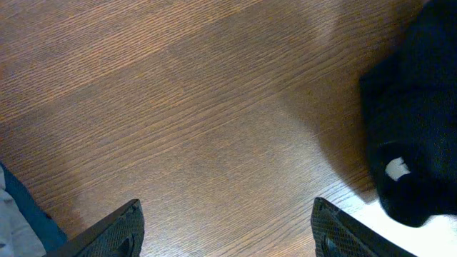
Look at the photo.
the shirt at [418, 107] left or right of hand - right
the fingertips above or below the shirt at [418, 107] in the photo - below
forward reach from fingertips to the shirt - 0.159 metres
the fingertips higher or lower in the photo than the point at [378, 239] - higher
